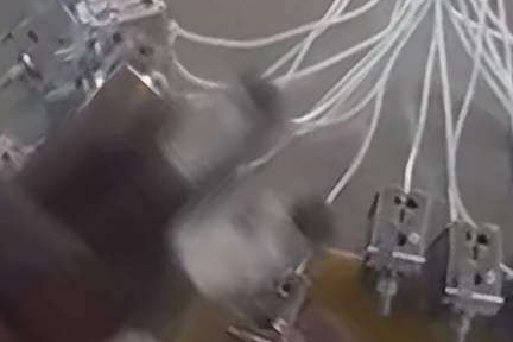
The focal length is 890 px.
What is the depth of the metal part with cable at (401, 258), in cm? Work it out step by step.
Edges: (401, 188), (384, 315)
Physical size ≈ 5.6 cm
Apparent size = √((401 − 384)² + (315 − 188)²) = 128 px
Distance from the camera = focal length × physical size / apparent size = 890 × 5.6 / 128 = 38.9 cm
